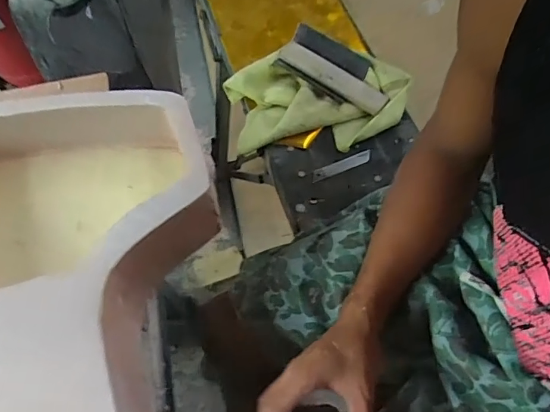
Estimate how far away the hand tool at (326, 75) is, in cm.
76.7
